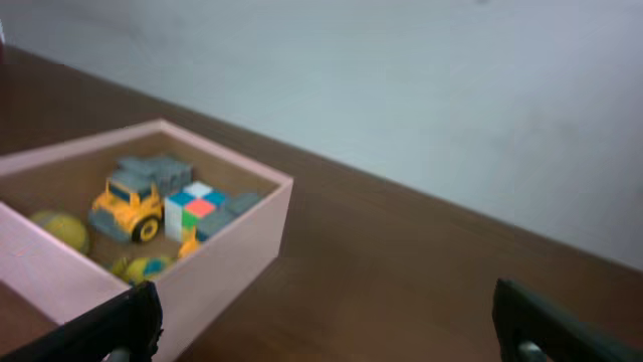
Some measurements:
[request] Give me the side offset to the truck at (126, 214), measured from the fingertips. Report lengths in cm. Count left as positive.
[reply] +19.5
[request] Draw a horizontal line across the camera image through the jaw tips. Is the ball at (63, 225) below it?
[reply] nope
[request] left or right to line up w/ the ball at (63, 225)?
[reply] left
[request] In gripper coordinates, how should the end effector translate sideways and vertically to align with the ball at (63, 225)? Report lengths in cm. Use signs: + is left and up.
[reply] +22.2, -8.1
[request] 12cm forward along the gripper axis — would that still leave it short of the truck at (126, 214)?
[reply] yep
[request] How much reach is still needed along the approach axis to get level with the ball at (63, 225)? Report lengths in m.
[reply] 0.164
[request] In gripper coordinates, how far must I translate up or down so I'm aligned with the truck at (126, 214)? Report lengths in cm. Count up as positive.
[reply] -9.6
